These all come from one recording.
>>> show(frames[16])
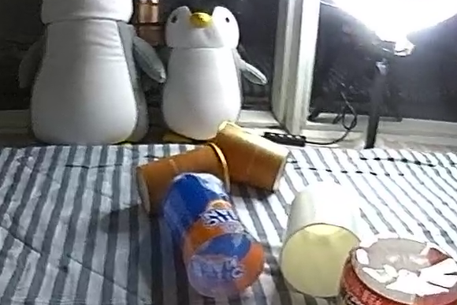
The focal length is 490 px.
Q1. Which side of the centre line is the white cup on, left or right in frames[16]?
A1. right

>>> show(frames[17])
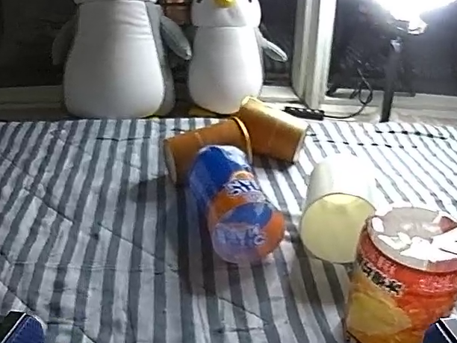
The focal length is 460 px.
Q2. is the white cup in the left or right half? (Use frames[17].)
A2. right

